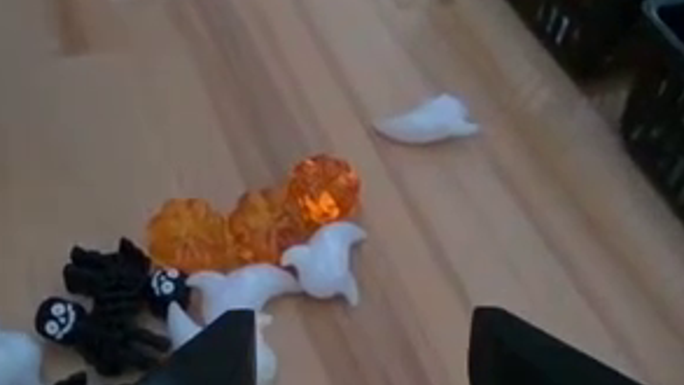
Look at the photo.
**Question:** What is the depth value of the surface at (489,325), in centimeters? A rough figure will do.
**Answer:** 10

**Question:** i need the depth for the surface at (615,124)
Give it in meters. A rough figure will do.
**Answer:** 0.29

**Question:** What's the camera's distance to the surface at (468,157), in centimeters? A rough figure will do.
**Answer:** 27

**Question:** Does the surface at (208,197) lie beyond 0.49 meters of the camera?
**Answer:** no

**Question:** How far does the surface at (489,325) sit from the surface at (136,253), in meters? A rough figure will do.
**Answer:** 0.14

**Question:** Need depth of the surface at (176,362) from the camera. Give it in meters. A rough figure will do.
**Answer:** 0.08

